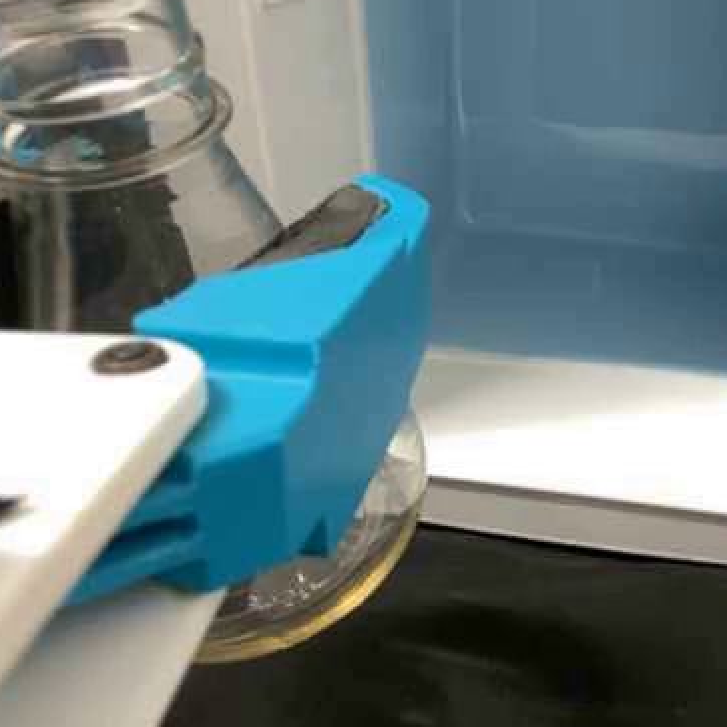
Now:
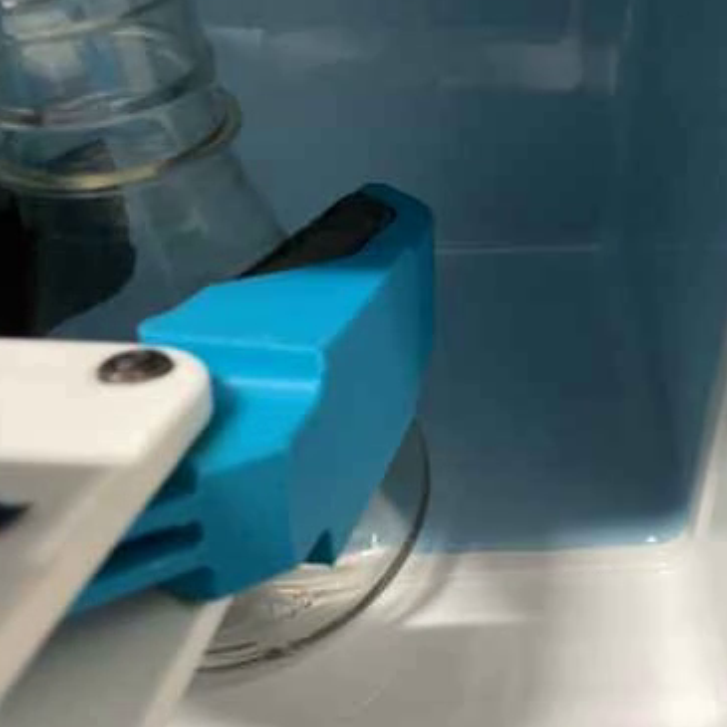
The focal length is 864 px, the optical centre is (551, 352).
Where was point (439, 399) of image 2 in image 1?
[699, 315]
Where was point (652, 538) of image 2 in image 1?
out of view
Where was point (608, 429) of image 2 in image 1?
out of view
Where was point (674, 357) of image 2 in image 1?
out of view
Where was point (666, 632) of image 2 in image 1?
out of view
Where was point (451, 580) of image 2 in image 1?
[708, 388]
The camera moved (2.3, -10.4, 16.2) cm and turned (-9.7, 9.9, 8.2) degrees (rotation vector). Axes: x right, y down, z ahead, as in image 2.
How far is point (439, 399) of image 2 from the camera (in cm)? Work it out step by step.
Same point in image 1: (699, 315)
Lens distortion: small
Corrected for the turn = (699, 315) rotated by (9.7, -9.9, -8.2) degrees = (533, 157)
Shift in y = 157 − 399 = -242 px
Pixels from centre = 157 − 352 = -195 px
Depth = (focal length × move down − pixels from centre × move ahead) / shift = (864 × (-10.4) − (-195) × 16.2) / (-242) = (-8985.6 − (-3159)) / (-242) = -5826.6 / (-242) = 24.1 cm
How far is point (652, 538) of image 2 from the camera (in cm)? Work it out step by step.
Same point in image 1: out of view, so can't triangulate
Depth ≈ 21.0 cm
